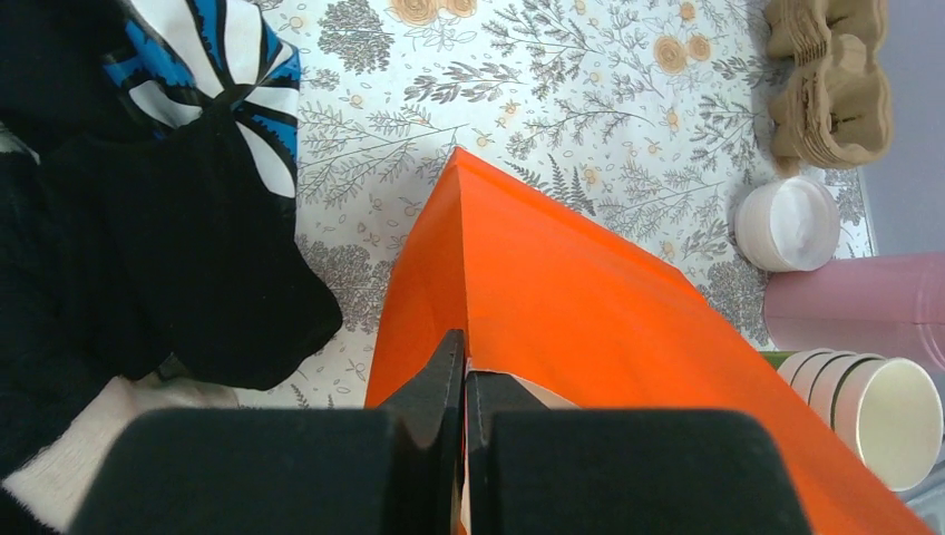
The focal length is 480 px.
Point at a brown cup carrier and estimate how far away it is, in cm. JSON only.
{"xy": [821, 144], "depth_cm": 45.0}
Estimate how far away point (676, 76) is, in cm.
48.2
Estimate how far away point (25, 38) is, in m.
0.234
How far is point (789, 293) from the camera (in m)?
0.480
